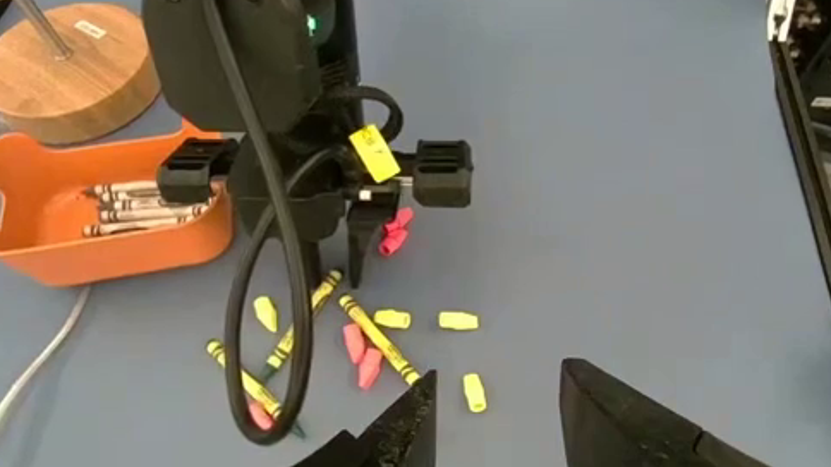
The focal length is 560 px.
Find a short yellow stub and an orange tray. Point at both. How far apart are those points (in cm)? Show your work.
Short yellow stub: at (370, 145), depth ≈ 28.2 cm
Orange tray: at (38, 177), depth ≈ 39.4 cm
Offset across the image ≈ 25.1 cm
Depth offset = 39.4 - 28.2 = 11.2 cm
Total distance = √(offset across the image² + depth offset²) = √(25.1² + 11.2²) = 27.5 cm
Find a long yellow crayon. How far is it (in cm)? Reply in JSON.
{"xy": [357, 316], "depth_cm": 36.7}
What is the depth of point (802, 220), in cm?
40.1
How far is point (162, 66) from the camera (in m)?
0.207
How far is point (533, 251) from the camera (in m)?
0.393
